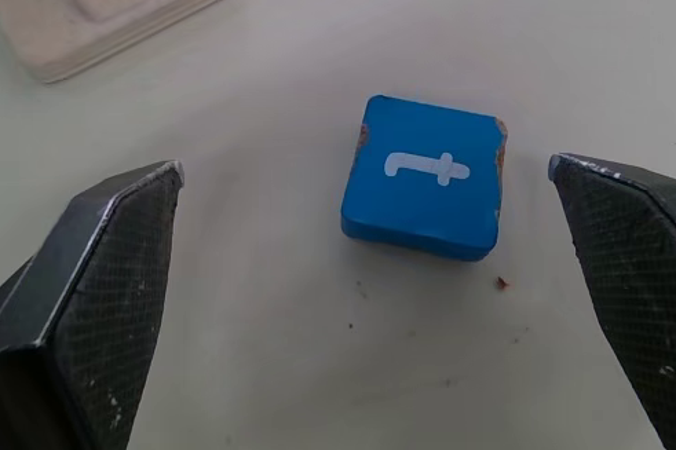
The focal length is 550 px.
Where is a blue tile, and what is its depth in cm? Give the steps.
Pixel: (424, 190)
Endpoints: (354, 164), (500, 192)
Size in pixels = √((500 - 354)² + (192 - 164)²) = 149 px
Physical size ≈ 2.9 cm
Distance = focal length × physical size / size in pixels = 550 × 2.9 / 149 = 10.7 cm
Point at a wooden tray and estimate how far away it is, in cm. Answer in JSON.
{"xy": [81, 2], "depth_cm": 14.7}
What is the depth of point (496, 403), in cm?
9.8
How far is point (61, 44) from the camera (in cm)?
13.7
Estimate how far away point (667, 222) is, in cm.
6.9
